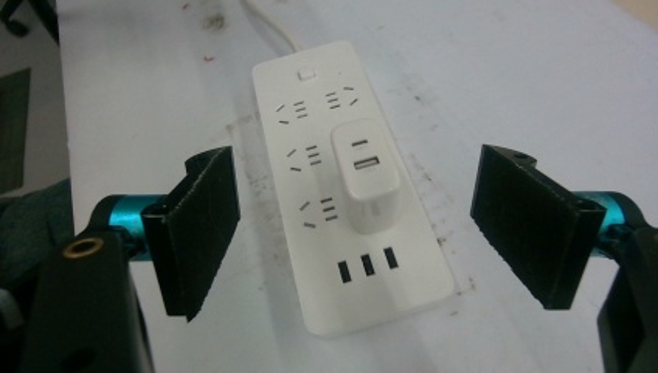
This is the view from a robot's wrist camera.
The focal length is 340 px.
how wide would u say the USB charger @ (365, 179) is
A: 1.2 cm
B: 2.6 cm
B: 2.6 cm
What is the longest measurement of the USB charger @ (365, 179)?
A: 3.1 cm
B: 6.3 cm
B: 6.3 cm
